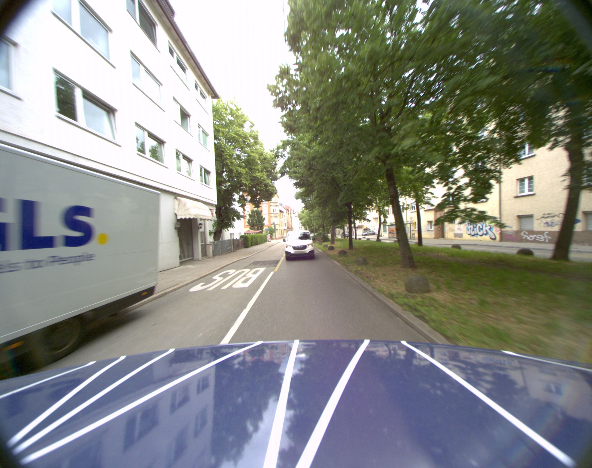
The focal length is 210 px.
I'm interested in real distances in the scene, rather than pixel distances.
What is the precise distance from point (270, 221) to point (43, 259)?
58.6 m

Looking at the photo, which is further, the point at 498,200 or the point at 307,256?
the point at 498,200

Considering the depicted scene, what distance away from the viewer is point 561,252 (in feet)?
21.8

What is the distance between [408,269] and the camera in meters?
6.63

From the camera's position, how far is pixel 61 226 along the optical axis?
2797mm

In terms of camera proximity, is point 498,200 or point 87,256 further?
point 498,200

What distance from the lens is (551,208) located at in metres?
15.1

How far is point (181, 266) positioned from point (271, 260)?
5.31 metres

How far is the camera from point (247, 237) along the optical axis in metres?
26.4

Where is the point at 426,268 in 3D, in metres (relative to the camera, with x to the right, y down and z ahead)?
(4.21, 1.05, 6.78)

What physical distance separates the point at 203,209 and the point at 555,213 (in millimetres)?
24239

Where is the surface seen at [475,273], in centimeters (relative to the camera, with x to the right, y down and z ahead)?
(488, 102, 569)

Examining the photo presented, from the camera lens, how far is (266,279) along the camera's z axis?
8108mm

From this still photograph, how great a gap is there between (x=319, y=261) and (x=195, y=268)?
6.78m

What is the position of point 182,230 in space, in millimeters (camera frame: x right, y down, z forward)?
(-6407, -341, 11585)

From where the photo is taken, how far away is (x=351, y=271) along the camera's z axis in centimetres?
798

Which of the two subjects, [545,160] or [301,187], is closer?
[301,187]

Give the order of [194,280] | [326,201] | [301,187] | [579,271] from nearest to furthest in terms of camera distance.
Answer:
[579,271], [194,280], [301,187], [326,201]

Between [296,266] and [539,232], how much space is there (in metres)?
19.5

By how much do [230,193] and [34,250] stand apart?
19802 mm

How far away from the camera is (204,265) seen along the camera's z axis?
12.1 metres

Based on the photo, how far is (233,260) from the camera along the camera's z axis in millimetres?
14353

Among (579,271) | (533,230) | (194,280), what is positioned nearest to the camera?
(579,271)
